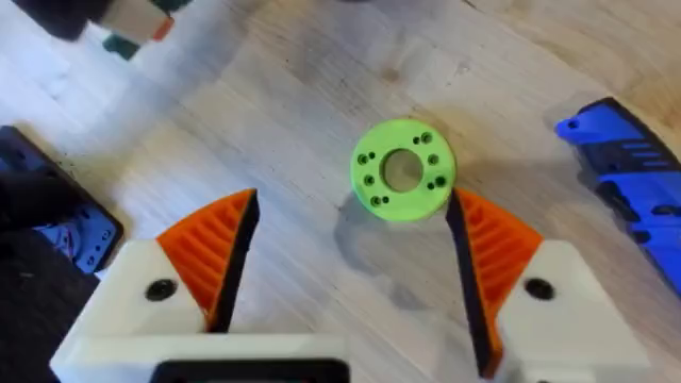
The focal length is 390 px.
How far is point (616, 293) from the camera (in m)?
0.312
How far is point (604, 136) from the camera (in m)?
0.280
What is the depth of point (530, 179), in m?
0.324
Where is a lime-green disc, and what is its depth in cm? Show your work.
Pixel: (404, 171)
Endpoints: (351, 170), (454, 170)
Size in the image = 454 - 351 = 103 px
Actual size ≈ 8.7 cm
Depth = focal length * actual size / size in the image = 390 * 8.7 / 103 = 32.9 cm
